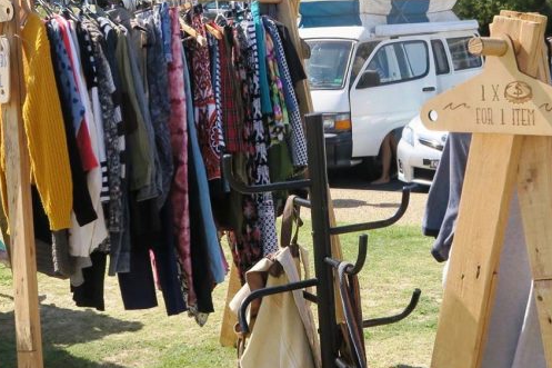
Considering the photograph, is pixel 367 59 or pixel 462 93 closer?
pixel 462 93

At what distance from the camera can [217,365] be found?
5.43 m

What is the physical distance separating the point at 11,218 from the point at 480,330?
1923mm

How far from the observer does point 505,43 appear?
2493 mm

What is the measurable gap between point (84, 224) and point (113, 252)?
9.2 inches

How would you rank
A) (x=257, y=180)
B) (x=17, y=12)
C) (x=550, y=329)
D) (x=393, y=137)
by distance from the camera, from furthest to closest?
1. (x=393, y=137)
2. (x=257, y=180)
3. (x=17, y=12)
4. (x=550, y=329)

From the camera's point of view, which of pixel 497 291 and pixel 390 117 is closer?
pixel 497 291

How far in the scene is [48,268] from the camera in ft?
13.5

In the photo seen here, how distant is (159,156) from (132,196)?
0.20 m

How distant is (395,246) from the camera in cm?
824

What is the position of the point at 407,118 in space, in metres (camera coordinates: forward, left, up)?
(12.47, -1.70, 0.85)

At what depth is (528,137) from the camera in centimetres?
249

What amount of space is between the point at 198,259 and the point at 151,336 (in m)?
2.05

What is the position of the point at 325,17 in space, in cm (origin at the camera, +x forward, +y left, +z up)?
(1379, -72, 238)

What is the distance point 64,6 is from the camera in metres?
4.18

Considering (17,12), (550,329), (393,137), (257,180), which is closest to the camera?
(550,329)

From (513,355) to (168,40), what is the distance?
6.67ft

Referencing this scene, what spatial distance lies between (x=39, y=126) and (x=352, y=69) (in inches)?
352

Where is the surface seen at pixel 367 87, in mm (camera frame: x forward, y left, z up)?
(12275, -1162, 1232)

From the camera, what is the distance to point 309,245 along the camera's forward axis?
326 inches

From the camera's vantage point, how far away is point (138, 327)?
20.7ft

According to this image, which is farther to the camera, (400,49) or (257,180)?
(400,49)

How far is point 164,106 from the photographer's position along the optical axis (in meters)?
4.04
